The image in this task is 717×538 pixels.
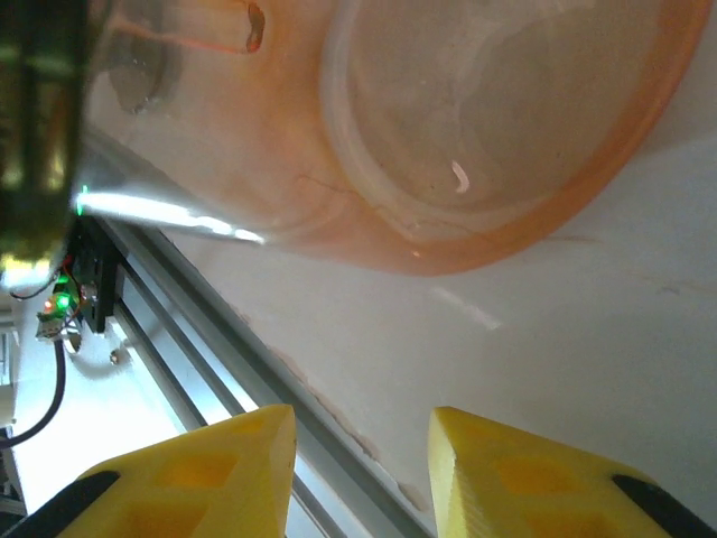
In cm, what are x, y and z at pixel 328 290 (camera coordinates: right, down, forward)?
(-0.9, 0.7, 14.0)

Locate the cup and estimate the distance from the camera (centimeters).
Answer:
[503,135], 9.6 centimeters

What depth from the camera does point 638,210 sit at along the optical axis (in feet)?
0.258

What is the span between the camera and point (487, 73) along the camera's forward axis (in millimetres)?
97

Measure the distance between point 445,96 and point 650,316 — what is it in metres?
0.065

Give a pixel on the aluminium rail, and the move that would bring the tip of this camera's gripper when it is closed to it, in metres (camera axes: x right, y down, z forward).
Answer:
(225, 371), offset (-0.059, 0.012, 0.100)

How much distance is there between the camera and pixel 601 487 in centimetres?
6.0

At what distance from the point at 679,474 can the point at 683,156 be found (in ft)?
0.182

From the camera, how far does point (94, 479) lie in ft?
0.202

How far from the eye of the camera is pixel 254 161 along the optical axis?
161 mm

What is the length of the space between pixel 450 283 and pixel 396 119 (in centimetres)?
4.6

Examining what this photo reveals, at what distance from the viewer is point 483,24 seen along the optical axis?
0.097 metres

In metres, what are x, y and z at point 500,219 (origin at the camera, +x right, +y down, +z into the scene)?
(0.032, -0.011, 0.097)

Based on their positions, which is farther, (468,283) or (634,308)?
(468,283)

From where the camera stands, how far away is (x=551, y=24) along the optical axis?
0.087 metres

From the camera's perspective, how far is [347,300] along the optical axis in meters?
0.134

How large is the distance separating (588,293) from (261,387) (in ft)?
0.421

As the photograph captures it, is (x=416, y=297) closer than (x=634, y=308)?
No

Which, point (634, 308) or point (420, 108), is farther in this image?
point (420, 108)
